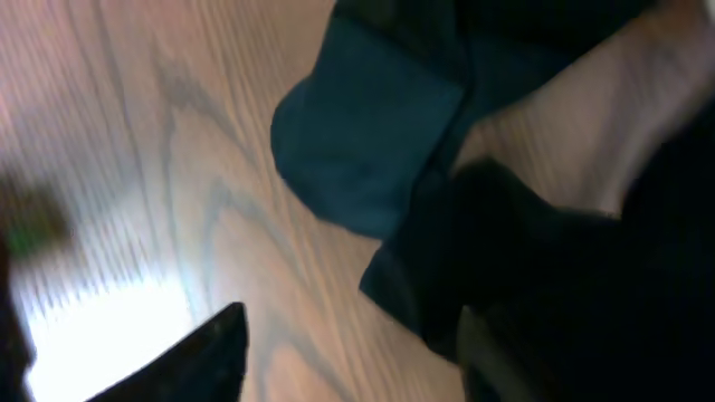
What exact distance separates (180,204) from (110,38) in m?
0.143

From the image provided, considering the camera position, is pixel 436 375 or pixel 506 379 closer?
pixel 506 379

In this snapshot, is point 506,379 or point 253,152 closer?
point 506,379

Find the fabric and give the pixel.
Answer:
(369, 134)

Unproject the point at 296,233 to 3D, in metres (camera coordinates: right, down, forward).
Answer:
(-0.046, 0.028, 0.293)

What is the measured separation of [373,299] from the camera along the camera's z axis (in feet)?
0.981

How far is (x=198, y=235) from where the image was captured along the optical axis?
27.8 centimetres

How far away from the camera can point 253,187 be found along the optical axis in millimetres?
291

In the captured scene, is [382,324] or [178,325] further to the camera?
[382,324]

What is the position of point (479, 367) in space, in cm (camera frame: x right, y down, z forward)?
(2.6, 3.5, 7.4)

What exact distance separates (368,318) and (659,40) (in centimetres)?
43.2

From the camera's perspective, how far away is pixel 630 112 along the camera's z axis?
374mm

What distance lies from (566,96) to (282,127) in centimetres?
28.3

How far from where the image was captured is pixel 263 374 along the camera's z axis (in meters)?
0.276

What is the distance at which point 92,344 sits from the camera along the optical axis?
0.256m

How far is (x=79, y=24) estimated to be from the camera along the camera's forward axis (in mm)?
279

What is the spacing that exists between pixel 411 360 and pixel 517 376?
0.848 feet

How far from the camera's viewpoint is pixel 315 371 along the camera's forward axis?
0.929ft
